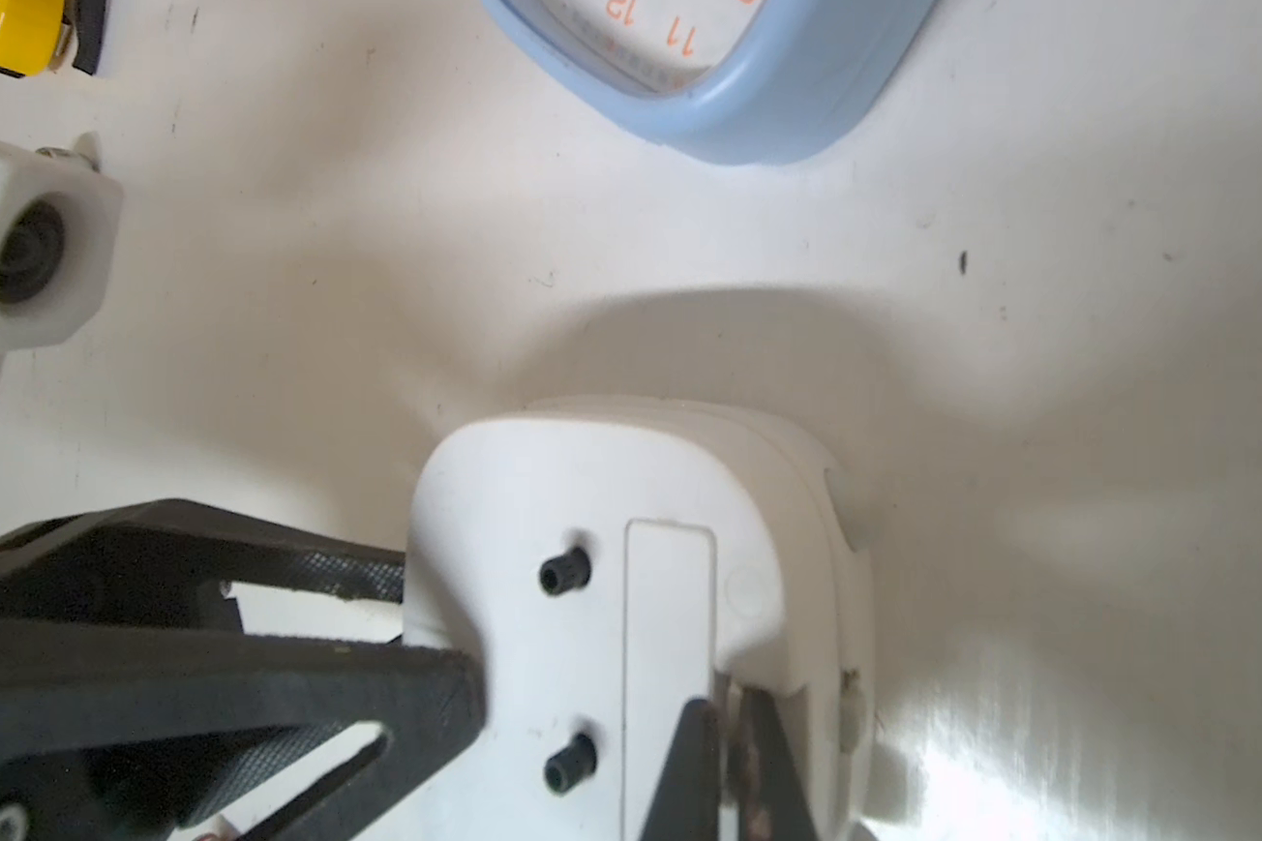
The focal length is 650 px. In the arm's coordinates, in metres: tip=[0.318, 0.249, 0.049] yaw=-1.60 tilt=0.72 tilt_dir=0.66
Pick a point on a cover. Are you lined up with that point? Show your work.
Cover: pixel (669, 599)
Going straight down, the gripper lands at: (813, 652)
Error right in the picture ≈ -0.009 m
Error up in the picture ≈ 0.017 m
Picture right, in the arm's axes = (cos(yaw), sin(yaw)) = (cos(-1.60), sin(-1.60)) = (-0.029, -1.000)
Picture up, in the arm's axes = (-sin(yaw), cos(yaw)) = (1.000, -0.029)
Move = error right × picture right + error up × picture up = -0.009 × (-0.029, -1.000) + 0.017 × (1.000, -0.029) = (0.017, 0.009) m
Target = tip + move = (0.318, 0.249) + (0.017, 0.009) = (0.335, 0.258) m
Length of the move = √(0.017² + 0.009²) = 0.019 m
Lined up (within 0.02 m)? 0.019 < 0.02, so yes
